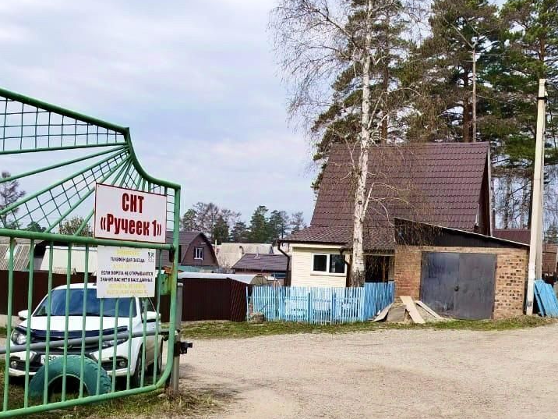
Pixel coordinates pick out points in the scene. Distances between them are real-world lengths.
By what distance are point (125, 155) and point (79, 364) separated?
2.30 meters

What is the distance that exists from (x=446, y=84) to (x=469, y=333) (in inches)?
1090

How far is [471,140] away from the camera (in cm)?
4367

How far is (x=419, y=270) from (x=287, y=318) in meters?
4.73

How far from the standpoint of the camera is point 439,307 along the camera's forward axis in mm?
22868

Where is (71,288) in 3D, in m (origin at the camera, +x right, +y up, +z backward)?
(-3.13, -1.19, -10.88)

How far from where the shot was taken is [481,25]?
42.4 meters

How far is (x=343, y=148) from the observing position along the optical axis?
915 inches

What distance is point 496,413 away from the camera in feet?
26.4

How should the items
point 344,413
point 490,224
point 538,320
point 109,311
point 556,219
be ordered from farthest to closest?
point 556,219 > point 490,224 > point 538,320 > point 109,311 > point 344,413

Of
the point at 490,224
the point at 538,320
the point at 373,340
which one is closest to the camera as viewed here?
the point at 373,340

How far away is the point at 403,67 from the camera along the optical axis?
71.1ft

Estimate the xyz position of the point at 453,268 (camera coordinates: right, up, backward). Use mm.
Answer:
(5726, -1937, -22745)

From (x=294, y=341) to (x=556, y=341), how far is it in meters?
6.45

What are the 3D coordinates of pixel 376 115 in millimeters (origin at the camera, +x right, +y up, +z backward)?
(3076, 2934, -22012)

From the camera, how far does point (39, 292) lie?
23.7 metres

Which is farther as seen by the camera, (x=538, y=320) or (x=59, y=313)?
(x=538, y=320)

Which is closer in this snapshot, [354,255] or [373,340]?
[373,340]

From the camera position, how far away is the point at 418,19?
20802mm

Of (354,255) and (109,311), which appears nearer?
(109,311)

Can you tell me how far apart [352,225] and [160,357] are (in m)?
15.9

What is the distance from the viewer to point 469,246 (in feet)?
74.7

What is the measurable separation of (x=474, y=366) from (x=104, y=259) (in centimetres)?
749
